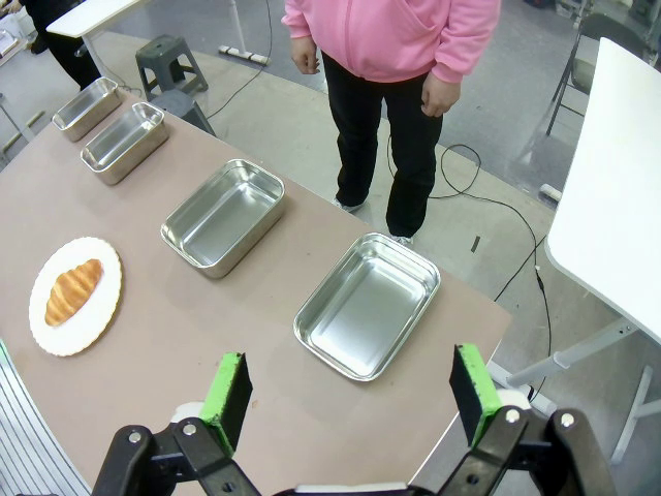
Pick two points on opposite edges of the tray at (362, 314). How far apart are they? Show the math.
True size: about 13.1 cm
Opposite edges: (328, 276), (409, 334)
Size in pixels = sqrt((409 - 328)^2 + (334 - 276)^2) = 100 px
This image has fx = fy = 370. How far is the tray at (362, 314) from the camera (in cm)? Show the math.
Depth = focal length * true size / size in pixels = 370 * 13.1 / 100 = 48.5 cm
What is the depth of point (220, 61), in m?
2.409
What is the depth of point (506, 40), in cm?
246.9
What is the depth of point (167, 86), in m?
1.982
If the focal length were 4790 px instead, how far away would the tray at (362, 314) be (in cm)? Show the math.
Depth = focal length * true size / size in pixels = 4790 * 13.1 / 100 = 627.5 cm
